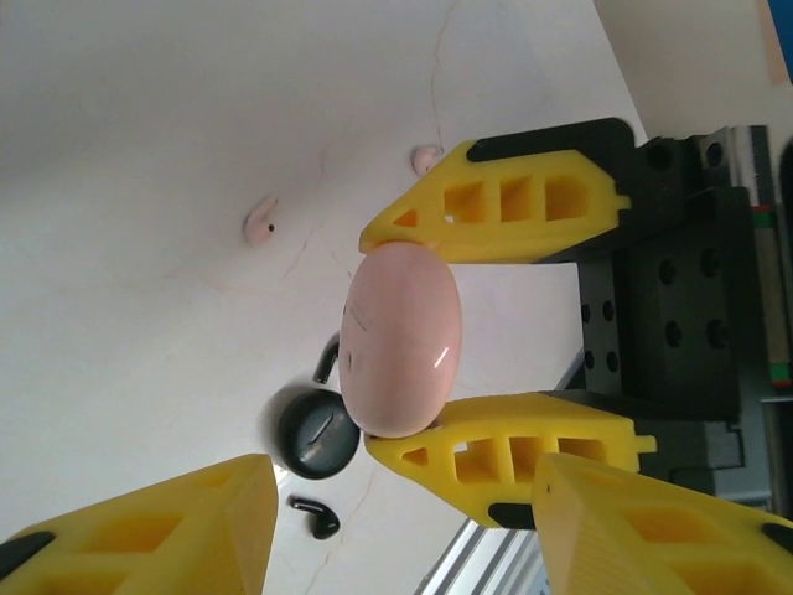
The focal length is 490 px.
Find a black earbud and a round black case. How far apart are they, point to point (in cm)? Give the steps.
Black earbud: at (317, 518), depth ≈ 28.1 cm
Round black case: at (320, 431), depth ≈ 26.6 cm
Gap in the image plane ≈ 5.5 cm
Depth gap = 28.1 - 26.6 = 1.5 cm
Distance = √(gap in the image plane² + depth gap²) = √(5.5² + 1.5²) = 5.7 cm
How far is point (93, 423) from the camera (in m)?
0.22
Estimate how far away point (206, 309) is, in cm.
25.4
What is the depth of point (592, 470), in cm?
8.1
